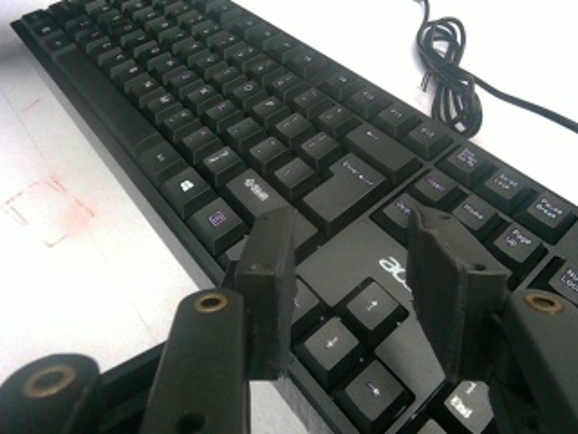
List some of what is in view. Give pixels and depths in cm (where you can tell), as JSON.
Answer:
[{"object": "keyboard", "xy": [208, 109], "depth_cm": 20.4}, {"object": "cable", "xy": [448, 75]}]

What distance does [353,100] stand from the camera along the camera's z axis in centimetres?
19.4

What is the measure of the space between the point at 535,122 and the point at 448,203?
0.340ft

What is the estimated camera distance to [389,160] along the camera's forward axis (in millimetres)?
167

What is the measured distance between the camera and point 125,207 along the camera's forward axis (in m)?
0.19

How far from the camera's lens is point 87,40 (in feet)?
0.84

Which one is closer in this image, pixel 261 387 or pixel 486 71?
pixel 261 387

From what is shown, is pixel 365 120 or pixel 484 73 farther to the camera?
pixel 484 73

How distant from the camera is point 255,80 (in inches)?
8.55

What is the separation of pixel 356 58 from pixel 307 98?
8.2 centimetres

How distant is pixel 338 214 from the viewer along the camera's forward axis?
0.15 meters

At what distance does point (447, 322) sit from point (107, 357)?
0.13 m

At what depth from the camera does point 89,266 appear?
0.571ft

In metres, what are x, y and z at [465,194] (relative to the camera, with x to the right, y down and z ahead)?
(0.072, -0.009, 0.155)

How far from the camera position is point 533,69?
0.24 meters

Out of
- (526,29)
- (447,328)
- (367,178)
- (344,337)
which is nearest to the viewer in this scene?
(447,328)

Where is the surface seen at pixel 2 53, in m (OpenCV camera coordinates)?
(-0.200, -0.115, 0.288)

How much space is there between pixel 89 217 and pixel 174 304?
0.218 ft
